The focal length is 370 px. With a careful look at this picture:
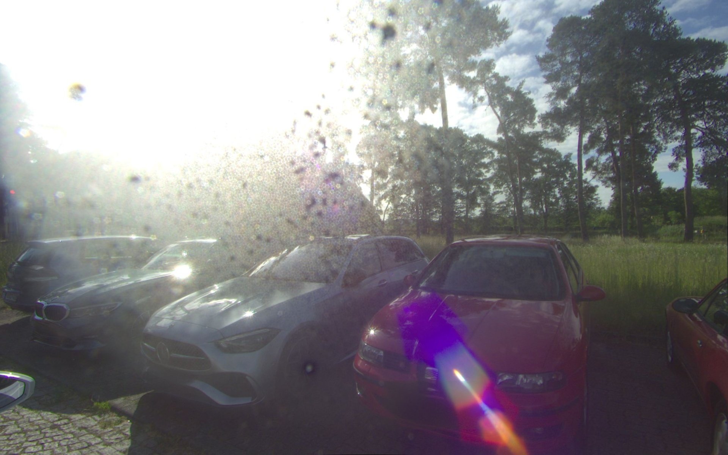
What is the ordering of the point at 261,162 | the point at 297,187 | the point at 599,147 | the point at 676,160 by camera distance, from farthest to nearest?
the point at 599,147
the point at 676,160
the point at 261,162
the point at 297,187

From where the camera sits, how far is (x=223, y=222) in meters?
65.8

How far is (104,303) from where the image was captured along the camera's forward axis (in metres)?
4.53

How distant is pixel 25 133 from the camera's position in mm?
33096

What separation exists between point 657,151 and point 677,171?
17.8 feet

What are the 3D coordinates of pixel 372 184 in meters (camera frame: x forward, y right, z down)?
(52.78, 1.15, -6.80)

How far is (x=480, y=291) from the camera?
451cm

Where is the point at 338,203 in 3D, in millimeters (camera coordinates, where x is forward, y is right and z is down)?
(13107, -914, -1044)

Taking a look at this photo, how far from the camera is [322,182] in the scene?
45.7ft

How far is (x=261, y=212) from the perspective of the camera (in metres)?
28.6

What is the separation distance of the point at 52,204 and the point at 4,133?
47.6 metres

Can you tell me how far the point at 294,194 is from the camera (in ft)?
35.6

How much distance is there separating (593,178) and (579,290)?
50.1 m

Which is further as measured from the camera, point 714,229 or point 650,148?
point 714,229

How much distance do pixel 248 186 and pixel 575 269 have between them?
2362 cm

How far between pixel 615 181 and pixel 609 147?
10187 millimetres

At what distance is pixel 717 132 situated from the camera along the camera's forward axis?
118 feet

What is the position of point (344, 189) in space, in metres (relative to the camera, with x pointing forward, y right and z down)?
(14.81, -0.81, -1.74)

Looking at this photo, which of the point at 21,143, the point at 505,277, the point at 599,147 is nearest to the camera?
the point at 505,277

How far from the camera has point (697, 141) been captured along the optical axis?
121 ft

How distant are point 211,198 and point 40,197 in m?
61.5

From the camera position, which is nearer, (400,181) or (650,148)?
(650,148)
